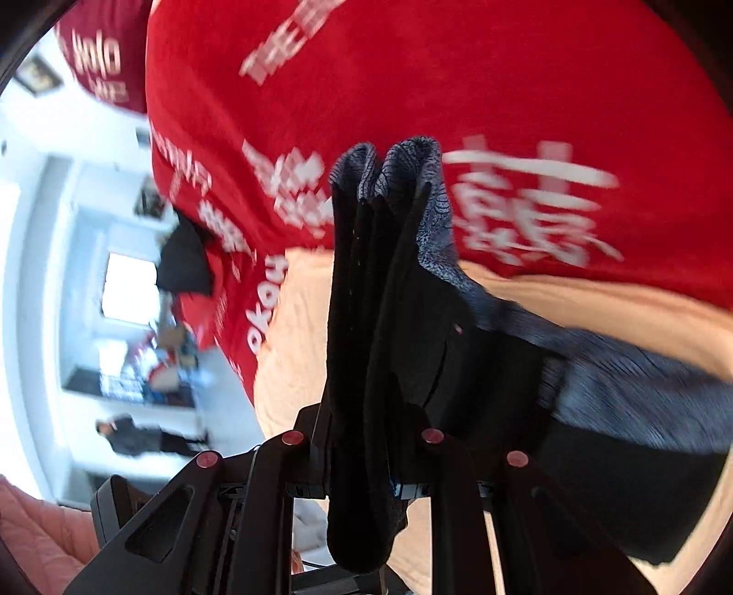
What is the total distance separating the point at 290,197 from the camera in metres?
0.405

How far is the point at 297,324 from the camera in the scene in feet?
1.923

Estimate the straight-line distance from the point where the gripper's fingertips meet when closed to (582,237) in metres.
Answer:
0.199

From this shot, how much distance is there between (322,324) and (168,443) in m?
2.671

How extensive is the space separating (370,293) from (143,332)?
4.248 metres

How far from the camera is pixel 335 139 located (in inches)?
10.22

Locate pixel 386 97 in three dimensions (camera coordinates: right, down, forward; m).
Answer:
(0.021, -0.178, 0.187)

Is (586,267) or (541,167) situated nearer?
(541,167)

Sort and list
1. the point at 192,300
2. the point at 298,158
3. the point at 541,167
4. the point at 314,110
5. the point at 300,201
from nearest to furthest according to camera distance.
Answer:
1. the point at 541,167
2. the point at 314,110
3. the point at 298,158
4. the point at 300,201
5. the point at 192,300

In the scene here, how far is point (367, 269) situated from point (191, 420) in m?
3.852

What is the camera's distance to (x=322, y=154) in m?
0.289

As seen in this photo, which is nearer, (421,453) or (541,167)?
(421,453)

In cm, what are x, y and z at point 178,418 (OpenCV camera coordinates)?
(-232.7, 138.0, 286.4)

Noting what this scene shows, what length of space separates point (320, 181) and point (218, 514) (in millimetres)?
357

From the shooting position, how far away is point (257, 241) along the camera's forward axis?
27.87 inches

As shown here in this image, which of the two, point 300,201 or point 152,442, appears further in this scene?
point 152,442

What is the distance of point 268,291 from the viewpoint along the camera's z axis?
749 millimetres

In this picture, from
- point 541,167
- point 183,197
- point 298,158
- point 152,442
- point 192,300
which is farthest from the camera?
point 152,442

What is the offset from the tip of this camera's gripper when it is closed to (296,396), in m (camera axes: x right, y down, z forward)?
(-0.128, 0.135, 0.401)

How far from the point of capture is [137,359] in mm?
2910

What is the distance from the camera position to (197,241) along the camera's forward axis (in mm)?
1146

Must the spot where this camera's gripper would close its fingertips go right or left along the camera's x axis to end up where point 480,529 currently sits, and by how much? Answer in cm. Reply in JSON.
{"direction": "right", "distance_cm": 2.4}

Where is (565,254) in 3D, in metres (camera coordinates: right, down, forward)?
(0.181, -0.049, 0.200)

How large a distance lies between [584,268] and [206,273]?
136.5cm

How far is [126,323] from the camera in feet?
9.387

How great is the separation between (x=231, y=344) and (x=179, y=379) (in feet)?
10.317

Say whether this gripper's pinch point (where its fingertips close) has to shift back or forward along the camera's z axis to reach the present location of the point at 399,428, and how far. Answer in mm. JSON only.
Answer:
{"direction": "back", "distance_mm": 48}
